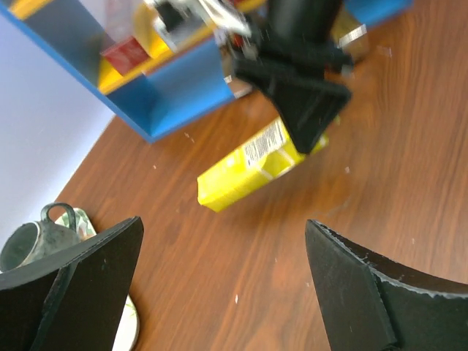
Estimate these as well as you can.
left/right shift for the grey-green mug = 28.0 centimeters to the left.
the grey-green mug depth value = 40.9 centimeters.
